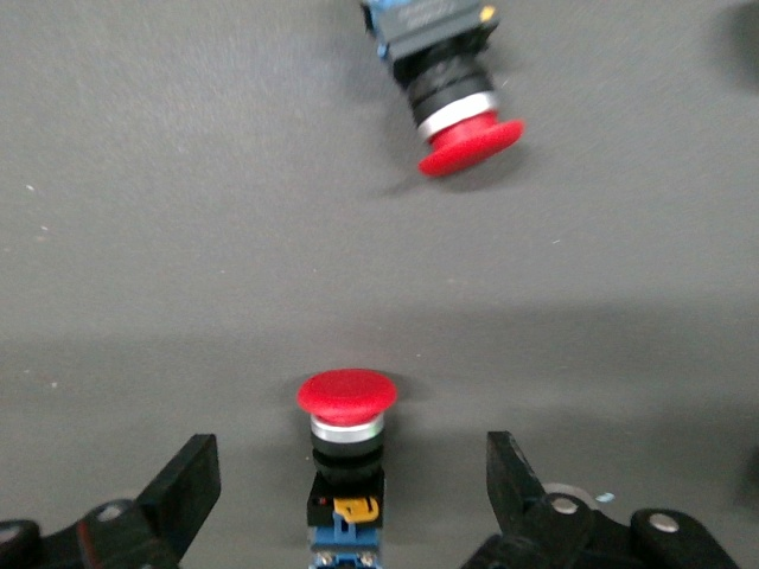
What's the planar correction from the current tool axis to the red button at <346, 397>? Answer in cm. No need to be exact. 0 cm to the left, then 2 cm up.
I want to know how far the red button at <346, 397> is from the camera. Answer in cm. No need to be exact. 18 cm.
